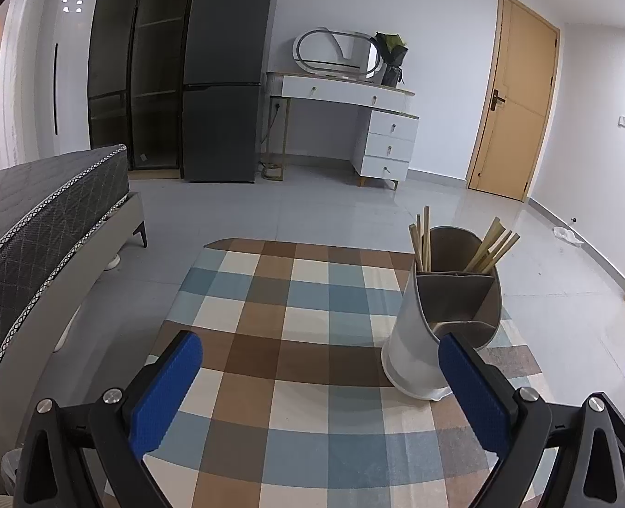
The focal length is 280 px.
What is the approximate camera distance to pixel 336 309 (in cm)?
41.5

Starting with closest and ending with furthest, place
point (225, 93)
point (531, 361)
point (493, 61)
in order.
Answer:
point (531, 361)
point (225, 93)
point (493, 61)

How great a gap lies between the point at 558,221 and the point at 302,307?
2981mm

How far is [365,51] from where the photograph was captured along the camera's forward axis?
1.68 metres

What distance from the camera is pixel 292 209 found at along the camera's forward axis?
149.4 cm

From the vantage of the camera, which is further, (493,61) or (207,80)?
(493,61)

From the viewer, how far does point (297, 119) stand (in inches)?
79.53

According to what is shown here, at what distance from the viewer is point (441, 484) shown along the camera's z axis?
0.20 meters

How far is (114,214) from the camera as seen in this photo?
30.69 inches

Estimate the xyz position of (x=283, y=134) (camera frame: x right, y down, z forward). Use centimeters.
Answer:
(-22.0, -90.0, 200.6)

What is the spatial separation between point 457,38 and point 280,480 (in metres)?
2.72

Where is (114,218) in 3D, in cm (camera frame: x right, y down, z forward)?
(-66.0, -12.0, 77.9)

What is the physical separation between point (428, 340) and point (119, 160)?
40.98 inches

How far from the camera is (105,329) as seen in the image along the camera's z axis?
682 millimetres

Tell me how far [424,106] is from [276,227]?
1665 millimetres

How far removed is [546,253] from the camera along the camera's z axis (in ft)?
4.87

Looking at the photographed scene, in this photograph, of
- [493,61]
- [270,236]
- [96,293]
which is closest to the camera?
[96,293]

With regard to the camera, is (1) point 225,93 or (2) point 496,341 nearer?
(2) point 496,341

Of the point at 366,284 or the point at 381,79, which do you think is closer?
the point at 366,284

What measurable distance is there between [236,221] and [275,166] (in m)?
0.88

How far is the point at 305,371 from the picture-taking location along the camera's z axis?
0.32 m

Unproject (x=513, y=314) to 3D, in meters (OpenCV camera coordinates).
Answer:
(0.835, 0.249, 0.949)

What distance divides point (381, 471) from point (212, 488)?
0.542ft
